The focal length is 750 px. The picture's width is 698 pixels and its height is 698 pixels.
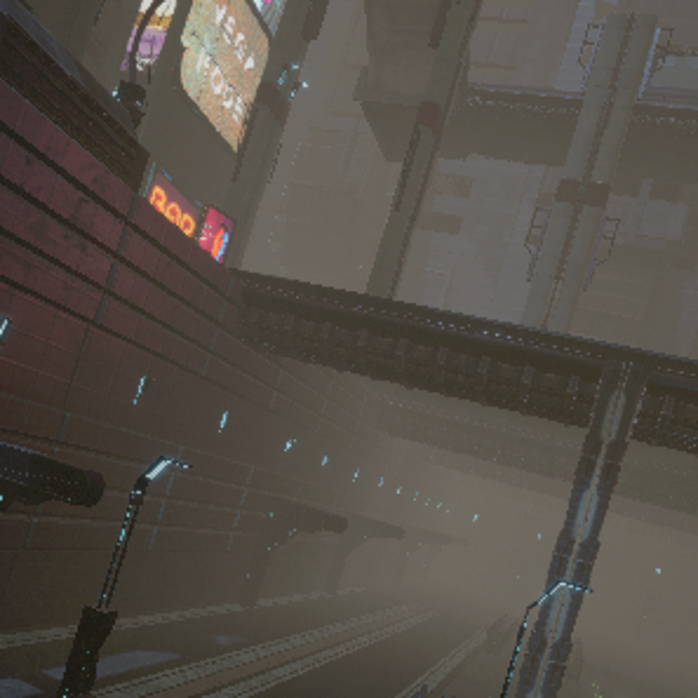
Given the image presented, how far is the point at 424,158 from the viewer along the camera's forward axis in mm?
32130

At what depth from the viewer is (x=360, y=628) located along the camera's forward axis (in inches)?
1345

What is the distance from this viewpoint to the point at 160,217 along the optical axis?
21.1 metres

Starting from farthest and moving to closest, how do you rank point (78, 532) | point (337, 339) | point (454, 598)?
point (454, 598) > point (337, 339) > point (78, 532)

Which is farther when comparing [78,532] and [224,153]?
[224,153]

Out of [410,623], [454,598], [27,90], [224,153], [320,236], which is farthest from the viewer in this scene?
[320,236]

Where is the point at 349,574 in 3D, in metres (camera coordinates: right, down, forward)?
(-0.04, 14.86, 47.70)

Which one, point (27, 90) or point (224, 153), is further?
point (224, 153)

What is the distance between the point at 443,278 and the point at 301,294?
96.8 feet

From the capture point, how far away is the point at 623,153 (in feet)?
131

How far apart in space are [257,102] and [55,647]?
24600mm

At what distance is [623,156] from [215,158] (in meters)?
21.2

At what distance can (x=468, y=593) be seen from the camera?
70668 mm

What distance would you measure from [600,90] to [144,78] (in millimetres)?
20982

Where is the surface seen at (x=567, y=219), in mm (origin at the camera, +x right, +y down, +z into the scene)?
(9616, -5502, 34843)

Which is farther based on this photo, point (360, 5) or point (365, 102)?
point (360, 5)

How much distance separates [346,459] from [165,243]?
2299cm

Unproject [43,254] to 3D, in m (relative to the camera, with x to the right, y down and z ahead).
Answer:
(-7.01, -2.07, 17.28)

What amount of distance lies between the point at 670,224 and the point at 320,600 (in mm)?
28709

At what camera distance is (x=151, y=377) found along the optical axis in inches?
886

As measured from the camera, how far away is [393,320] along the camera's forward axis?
24339 millimetres

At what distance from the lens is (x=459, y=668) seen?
3173 cm

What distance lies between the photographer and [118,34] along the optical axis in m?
37.8
